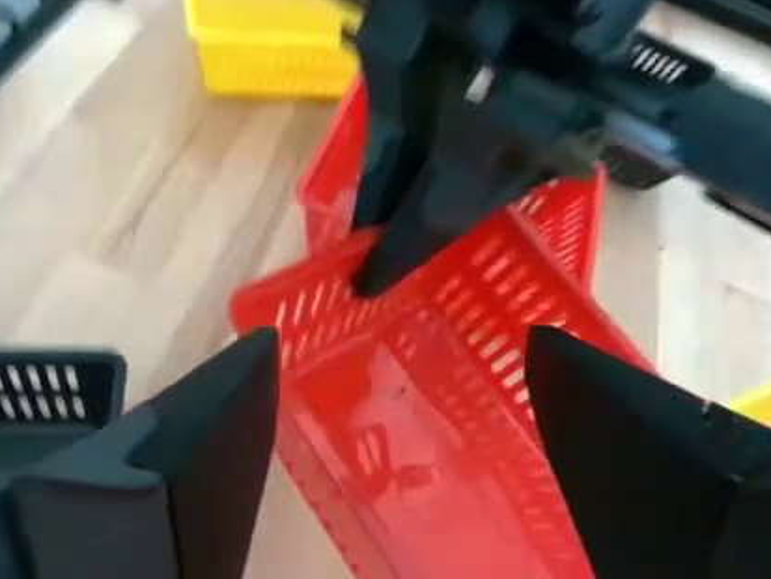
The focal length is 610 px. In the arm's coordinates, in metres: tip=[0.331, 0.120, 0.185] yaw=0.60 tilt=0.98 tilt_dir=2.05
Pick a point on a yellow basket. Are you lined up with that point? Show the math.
Yellow basket: pixel (273, 47)
Where the gripper would land, going straight down: (292, 538)
Gap right in the image: about -0.029 m
Gap up in the image: about 0.245 m
Image right, in the arm's axes = (cos(yaw), sin(yaw)) = (cos(0.60), sin(0.60)) = (0.825, 0.565)
Image up, in the arm's axes = (-sin(yaw), cos(yaw)) = (-0.565, 0.825)
Move = gap right * image right + gap up * image up = -0.029 * (0.825, 0.565) + 0.245 * (-0.565, 0.825) = (-0.162, 0.186) m
New position = tip + move = (0.331, 0.120) + (-0.162, 0.186) = (0.169, 0.306) m
Distance to move = sqrt((-0.162)^2 + 0.186^2) = 0.247 m
Lined up (within 0.02 m)? 0.247 >= 0.02, so no
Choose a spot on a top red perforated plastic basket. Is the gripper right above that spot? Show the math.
Top red perforated plastic basket: pixel (559, 208)
Where the gripper would land, going straight down: (292, 538)
Gap right in the image: about 0.148 m
Gap up in the image: about 0.180 m
Image right, in the arm's axes = (cos(yaw), sin(yaw)) = (cos(0.60), sin(0.60)) = (0.825, 0.565)
Image up, in the arm's axes = (-sin(yaw), cos(yaw)) = (-0.565, 0.825)
Move = gap right * image right + gap up * image up = 0.148 * (0.825, 0.565) + 0.180 * (-0.565, 0.825) = (0.020, 0.232) m
New position = tip + move = (0.331, 0.120) + (0.020, 0.232) = (0.351, 0.352) m
Distance to move = sqrt(0.020^2 + 0.232^2) = 0.233 m
Lined up (within 0.02 m)? 0.233 >= 0.02, so no
